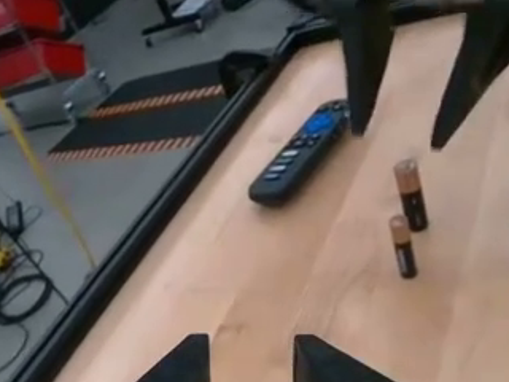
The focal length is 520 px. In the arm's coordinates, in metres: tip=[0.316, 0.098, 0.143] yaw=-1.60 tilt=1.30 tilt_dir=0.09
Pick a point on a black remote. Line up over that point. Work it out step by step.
Black remote: at (287, 172)
Where the gripper would land: below the image
Error right in the image ≈ -0.001 m
Error up in the image ≈ 0.300 m
Image right, in the arm's axes = (cos(yaw), sin(yaw)) = (cos(-1.60), sin(-1.60)) = (-0.029, -1.000)
Image up, in the arm's axes = (-sin(yaw), cos(yaw)) = (1.000, -0.029)
Move = error right * image right + error up * image up = -0.001 * (-0.029, -1.000) + 0.300 * (1.000, -0.029) = (0.300, -0.008) m
New position = tip + move = (0.316, 0.098) + (0.300, -0.008) = (0.616, 0.090) m
Length of the move = sqrt(0.300^2 + (-0.008)^2) = 0.300 m
Already lined up (within 0.02 m)? 0.300 >= 0.02, so no
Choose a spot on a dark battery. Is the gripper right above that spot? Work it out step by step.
Dark battery: at (407, 172)
Where the gripper would land: below the image
Error right in the image ≈ 0.072 m
Error up in the image ≈ 0.206 m
Image right, in the arm's axes = (cos(yaw), sin(yaw)) = (cos(-1.60), sin(-1.60)) = (-0.029, -1.000)
Image up, in the arm's axes = (-sin(yaw), cos(yaw)) = (1.000, -0.029)
Move = error right * image right + error up * image up = 0.072 * (-0.029, -1.000) + 0.206 * (1.000, -0.029) = (0.204, -0.078) m
New position = tip + move = (0.316, 0.098) + (0.204, -0.078) = (0.520, 0.020) m
Length of the move = sqrt(0.204^2 + (-0.078)^2) = 0.218 m
Lined up (within 0.02 m)? 0.218 >= 0.02, so no
